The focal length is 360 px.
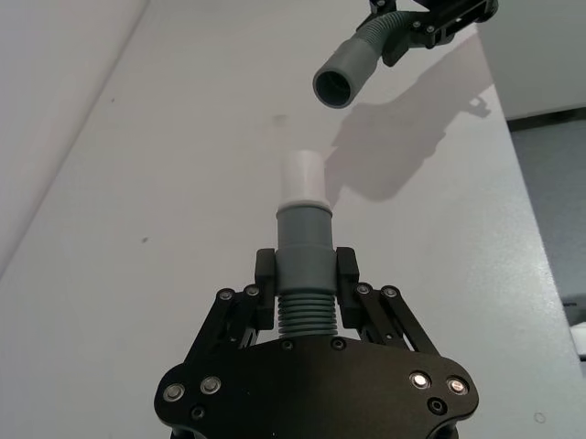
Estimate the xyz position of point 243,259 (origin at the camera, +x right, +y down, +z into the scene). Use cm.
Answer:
(-3.6, 2.8, 26.9)

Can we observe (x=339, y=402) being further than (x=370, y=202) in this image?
No

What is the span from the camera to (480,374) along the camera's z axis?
7.54 inches

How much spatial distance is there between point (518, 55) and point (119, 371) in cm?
136.6

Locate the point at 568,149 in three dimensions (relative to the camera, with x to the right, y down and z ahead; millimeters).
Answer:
(949, -246, 1226)

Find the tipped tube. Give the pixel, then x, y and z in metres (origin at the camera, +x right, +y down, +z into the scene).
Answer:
(304,239), at (0.005, 0.008, 0.150)

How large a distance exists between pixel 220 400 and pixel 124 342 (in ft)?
0.676

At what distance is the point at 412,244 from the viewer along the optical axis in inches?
9.48

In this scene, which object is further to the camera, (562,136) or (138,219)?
(562,136)

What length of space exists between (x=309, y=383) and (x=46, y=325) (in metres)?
0.281

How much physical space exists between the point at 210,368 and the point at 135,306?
203mm

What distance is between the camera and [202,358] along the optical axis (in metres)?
0.103

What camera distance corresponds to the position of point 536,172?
121.2cm

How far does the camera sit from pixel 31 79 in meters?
0.393

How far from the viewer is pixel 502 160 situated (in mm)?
254

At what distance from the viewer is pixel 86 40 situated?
451 millimetres

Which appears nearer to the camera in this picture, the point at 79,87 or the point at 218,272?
the point at 218,272

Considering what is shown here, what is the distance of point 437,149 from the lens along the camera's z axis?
272 millimetres
